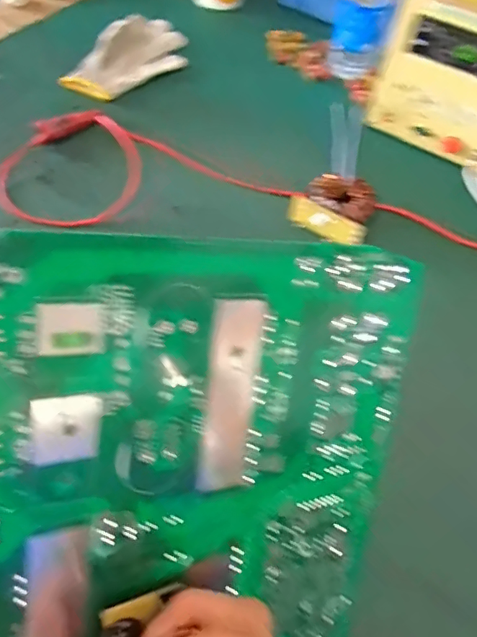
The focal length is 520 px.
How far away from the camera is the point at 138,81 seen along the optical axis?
723mm

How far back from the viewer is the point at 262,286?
0.228m

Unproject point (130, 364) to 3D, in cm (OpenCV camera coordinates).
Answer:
(-4.3, 1.8, 20.4)

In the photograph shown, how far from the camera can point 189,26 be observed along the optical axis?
34.82 inches

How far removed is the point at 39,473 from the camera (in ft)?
0.644

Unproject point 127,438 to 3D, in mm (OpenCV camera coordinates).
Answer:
(-46, 49, 214)

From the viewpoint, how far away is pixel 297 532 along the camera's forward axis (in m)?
0.286

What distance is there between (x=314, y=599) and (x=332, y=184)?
1.355 feet

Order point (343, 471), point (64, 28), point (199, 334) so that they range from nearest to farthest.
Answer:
point (199, 334) → point (343, 471) → point (64, 28)

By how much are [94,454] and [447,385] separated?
1.956ft

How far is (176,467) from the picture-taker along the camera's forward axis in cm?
23.1

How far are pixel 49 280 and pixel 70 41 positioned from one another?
73.2 centimetres

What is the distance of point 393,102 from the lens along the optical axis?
0.656 meters

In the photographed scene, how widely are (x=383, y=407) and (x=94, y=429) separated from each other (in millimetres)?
167

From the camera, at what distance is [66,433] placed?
0.650ft

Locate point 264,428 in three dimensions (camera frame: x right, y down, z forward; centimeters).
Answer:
(1.2, 5.3, 25.3)

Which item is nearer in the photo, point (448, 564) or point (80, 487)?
point (80, 487)

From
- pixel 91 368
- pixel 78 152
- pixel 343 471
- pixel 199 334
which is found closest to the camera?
pixel 91 368

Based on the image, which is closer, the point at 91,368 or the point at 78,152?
the point at 91,368

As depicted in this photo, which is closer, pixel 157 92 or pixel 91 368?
pixel 91 368

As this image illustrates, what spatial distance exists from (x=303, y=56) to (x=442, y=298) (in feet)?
1.330

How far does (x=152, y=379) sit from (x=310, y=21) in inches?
35.59

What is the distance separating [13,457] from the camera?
0.189 meters
